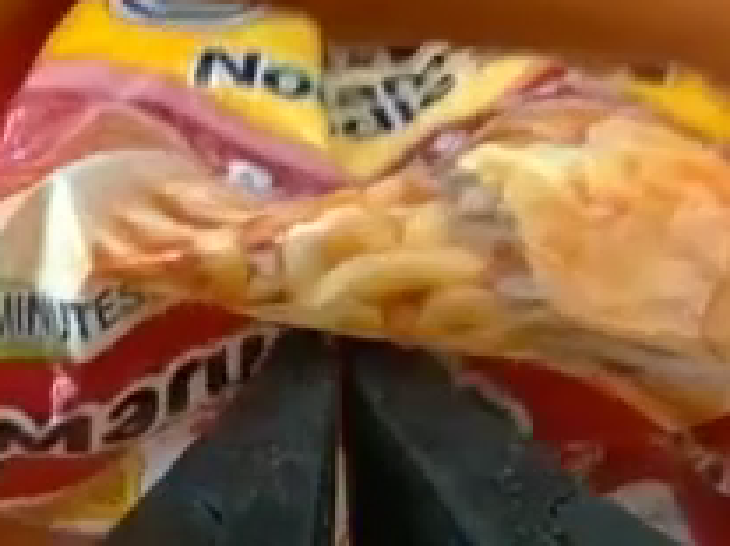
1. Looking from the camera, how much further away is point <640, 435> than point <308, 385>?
approximately 0.031 metres
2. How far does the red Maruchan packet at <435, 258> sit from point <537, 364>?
approximately 0.017 metres
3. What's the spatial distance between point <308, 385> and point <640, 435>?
approximately 0.046 metres
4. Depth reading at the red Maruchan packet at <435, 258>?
approximately 0.106 metres
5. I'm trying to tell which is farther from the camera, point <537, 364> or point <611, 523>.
point <537, 364>
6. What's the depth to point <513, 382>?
approximately 0.116 metres
